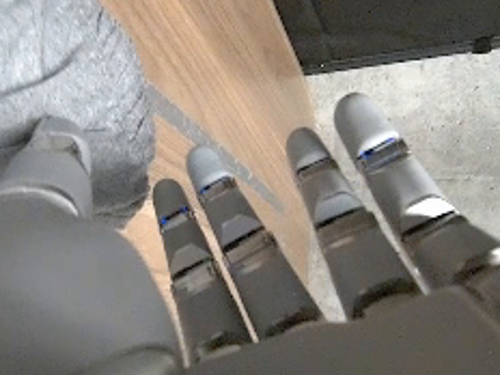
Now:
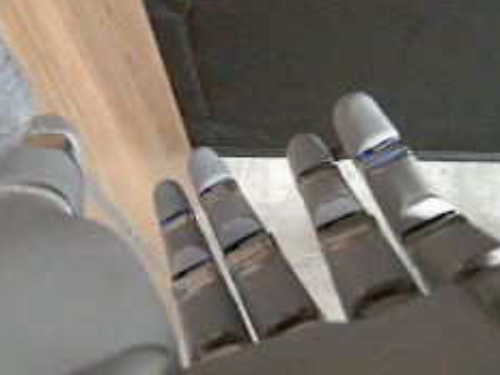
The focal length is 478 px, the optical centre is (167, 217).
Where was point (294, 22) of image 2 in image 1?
out of view
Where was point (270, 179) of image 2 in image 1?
[397, 86]
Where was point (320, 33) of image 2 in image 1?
out of view
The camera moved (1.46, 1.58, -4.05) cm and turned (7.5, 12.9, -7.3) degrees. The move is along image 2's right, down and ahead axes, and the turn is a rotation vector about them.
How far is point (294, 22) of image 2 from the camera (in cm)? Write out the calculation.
In image 1: out of view, so can't triangulate
Depth by eye ≈ 60.6 cm
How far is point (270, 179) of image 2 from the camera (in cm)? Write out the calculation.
In image 1: (397, 86)
Lens distortion: small, but non-square pixels can throw off triangulation
Depth by eye ≈ 104.9 cm
